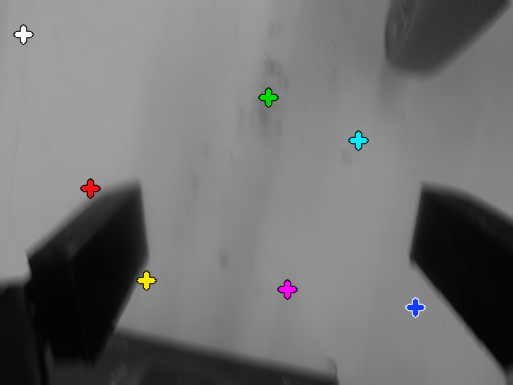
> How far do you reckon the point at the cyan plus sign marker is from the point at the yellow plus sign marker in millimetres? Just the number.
231
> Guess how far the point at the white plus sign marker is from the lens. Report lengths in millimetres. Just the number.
328
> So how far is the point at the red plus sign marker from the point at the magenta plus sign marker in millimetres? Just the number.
208
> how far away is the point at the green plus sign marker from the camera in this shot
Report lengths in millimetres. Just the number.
312
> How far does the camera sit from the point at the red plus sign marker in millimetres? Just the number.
326
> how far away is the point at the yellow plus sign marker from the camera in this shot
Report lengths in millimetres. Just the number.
322
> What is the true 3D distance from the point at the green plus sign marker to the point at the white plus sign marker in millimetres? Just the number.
248
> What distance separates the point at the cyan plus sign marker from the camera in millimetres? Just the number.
308
